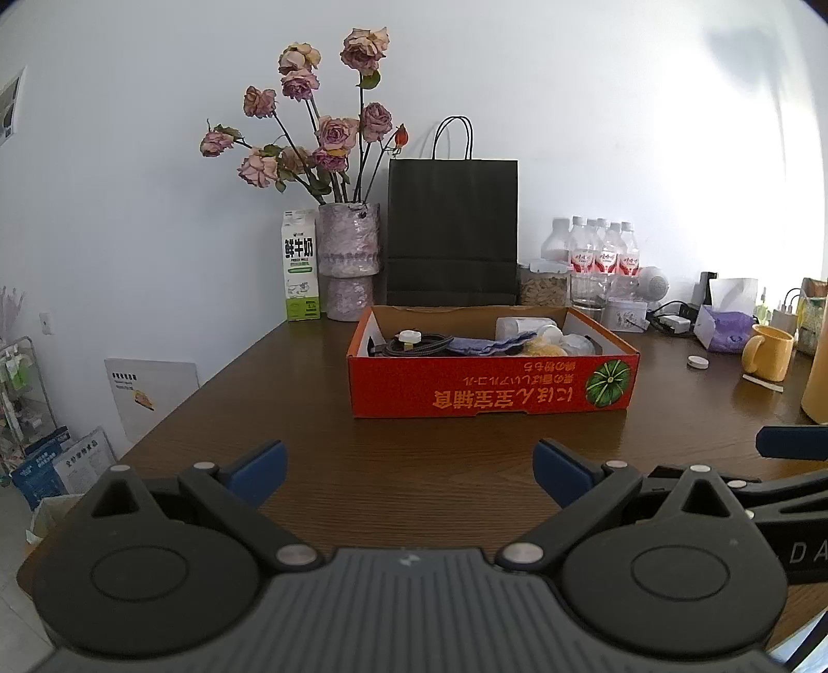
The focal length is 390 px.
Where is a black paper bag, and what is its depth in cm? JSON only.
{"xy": [453, 233], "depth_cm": 71.4}
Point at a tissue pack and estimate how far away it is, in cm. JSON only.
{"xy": [725, 326], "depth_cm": 57.4}
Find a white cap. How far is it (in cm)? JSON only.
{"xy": [697, 363], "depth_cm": 51.5}
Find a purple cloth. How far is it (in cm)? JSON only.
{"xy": [487, 345], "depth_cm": 43.5}
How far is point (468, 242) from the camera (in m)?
0.714
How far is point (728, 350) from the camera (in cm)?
57.1
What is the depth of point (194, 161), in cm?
79.5
